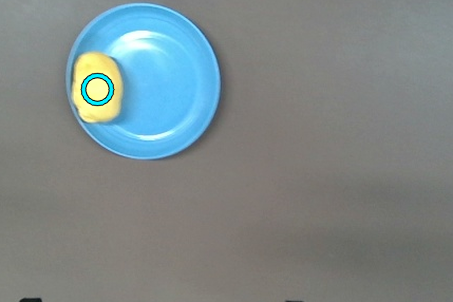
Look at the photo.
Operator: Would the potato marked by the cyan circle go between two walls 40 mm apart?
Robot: no
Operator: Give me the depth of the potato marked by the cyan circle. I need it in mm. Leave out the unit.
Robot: 510
